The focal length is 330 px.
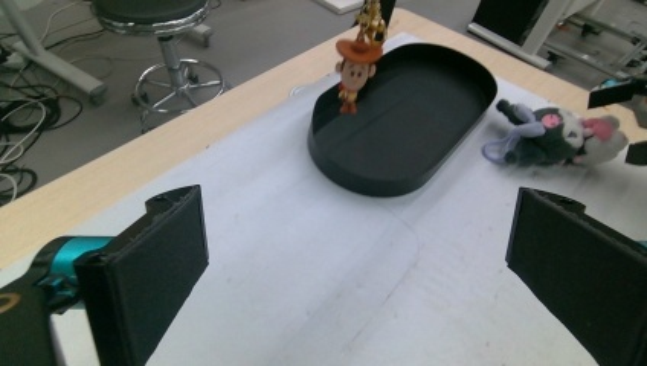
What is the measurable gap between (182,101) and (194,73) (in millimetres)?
191

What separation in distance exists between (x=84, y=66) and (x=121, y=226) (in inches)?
59.33

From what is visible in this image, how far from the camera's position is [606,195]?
1.203ft

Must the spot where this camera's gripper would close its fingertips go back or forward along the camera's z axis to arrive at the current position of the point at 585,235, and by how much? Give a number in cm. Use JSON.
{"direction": "back", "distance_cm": 4.1}

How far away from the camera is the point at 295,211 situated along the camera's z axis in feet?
1.048

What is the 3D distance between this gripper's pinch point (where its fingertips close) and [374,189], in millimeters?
217

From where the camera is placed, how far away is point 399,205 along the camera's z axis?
1.099 feet

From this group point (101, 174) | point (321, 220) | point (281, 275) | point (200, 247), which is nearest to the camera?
point (200, 247)

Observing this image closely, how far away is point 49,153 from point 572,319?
144.1 centimetres

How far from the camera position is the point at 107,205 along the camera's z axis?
31.4 centimetres

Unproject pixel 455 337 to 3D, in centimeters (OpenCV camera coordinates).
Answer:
(10.4, 12.2, 26.0)

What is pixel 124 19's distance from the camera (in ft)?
2.836

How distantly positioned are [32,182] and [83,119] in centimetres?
29.9

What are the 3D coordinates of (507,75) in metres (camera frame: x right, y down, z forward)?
(0.299, -0.176, 0.536)

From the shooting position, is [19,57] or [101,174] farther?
[19,57]

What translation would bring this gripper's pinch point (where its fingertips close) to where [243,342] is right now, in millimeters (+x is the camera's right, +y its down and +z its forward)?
(-69, 111, 132)

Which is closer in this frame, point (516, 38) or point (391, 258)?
point (391, 258)

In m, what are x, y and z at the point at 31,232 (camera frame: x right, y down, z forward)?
(-0.259, 0.044, 0.291)

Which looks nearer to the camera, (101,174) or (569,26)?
(101,174)

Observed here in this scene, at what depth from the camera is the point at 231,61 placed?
153.4 centimetres

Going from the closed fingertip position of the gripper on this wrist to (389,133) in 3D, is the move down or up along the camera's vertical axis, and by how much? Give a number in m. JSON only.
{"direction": "up", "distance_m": 0.067}

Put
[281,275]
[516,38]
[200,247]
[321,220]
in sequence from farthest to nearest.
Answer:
[516,38], [321,220], [281,275], [200,247]

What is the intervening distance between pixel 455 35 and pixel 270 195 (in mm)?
494

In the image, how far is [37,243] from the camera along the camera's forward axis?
282mm

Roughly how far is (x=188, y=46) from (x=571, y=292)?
1.792 m

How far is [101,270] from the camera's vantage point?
2.20 inches

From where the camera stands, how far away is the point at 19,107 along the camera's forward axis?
3.990 ft
